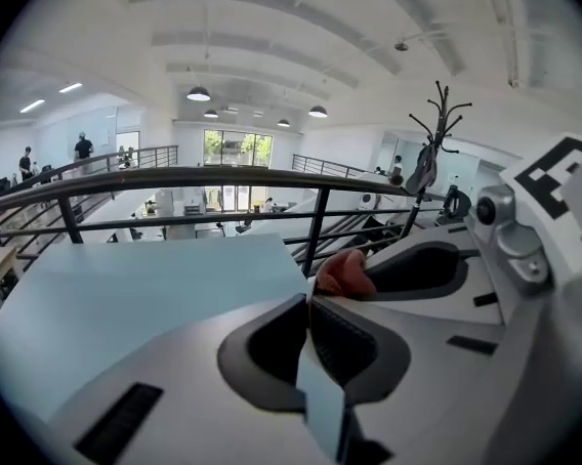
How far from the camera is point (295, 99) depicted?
4679mm

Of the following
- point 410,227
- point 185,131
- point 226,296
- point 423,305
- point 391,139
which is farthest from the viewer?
point 185,131

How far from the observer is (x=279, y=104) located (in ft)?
16.678

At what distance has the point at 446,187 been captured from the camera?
9.547 feet

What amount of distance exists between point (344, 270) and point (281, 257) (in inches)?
18.78

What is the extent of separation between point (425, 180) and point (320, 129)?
5991 millimetres

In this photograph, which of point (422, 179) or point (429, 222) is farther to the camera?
point (429, 222)

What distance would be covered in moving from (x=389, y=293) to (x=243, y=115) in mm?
7168

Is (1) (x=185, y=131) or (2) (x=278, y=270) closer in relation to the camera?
(2) (x=278, y=270)

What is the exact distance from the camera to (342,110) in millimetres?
4044

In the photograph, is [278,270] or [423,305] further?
[278,270]

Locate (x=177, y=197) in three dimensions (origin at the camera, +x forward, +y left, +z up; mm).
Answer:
(6088, 5133, 1505)

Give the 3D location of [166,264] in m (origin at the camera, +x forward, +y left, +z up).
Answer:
(0.449, 0.419, -0.114)

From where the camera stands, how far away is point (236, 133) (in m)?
5.826

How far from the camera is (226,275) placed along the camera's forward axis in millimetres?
470

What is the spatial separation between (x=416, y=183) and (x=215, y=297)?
104.3cm

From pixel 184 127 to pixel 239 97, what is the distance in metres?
2.665

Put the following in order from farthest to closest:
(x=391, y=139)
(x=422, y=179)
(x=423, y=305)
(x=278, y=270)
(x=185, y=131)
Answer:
1. (x=185, y=131)
2. (x=391, y=139)
3. (x=422, y=179)
4. (x=278, y=270)
5. (x=423, y=305)

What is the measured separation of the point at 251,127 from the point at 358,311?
7.281 meters

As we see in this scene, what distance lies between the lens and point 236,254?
56.0 cm

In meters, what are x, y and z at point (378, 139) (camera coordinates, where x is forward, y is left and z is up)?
(3.490, -2.437, 2.589)

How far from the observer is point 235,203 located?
7076 millimetres

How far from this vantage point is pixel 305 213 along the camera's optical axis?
89.0 cm
